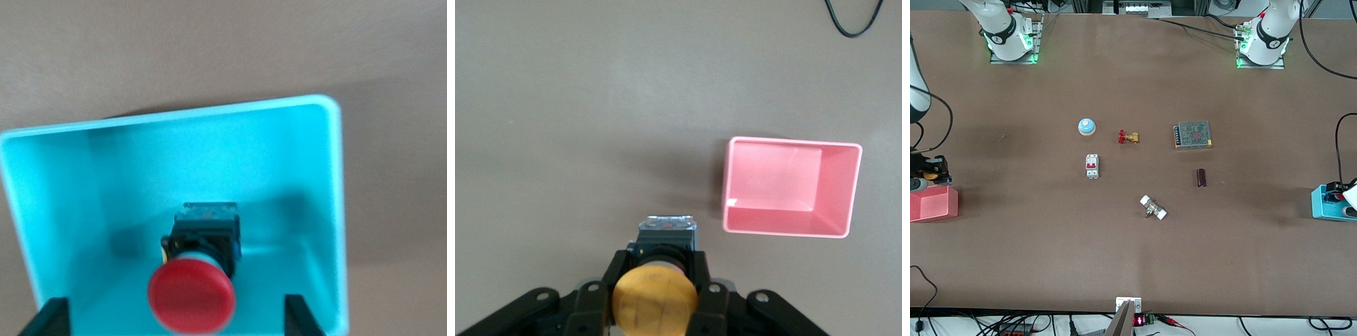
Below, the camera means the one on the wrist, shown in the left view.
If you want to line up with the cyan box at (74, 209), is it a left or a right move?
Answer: Left.
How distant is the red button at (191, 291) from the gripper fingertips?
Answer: 1.3 cm.
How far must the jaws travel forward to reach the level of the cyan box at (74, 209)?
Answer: 4.1 cm.
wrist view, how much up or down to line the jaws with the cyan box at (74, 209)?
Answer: 3.5 cm up.
